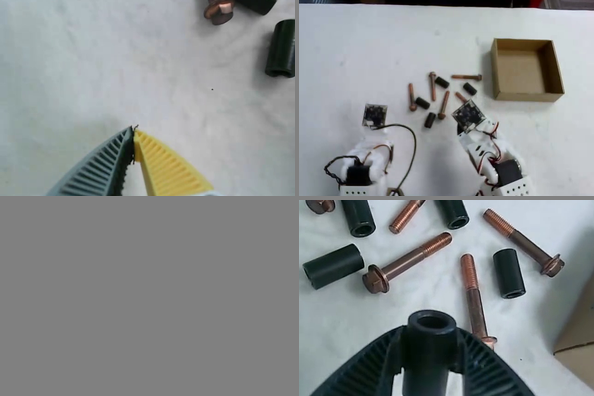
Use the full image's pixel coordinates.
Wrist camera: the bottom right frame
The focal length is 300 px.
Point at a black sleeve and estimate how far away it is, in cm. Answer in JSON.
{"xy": [429, 364], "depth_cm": 12.3}
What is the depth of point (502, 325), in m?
0.22
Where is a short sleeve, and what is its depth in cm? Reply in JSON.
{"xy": [509, 273], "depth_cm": 22.0}
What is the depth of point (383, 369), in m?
0.10
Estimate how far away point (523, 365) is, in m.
0.21
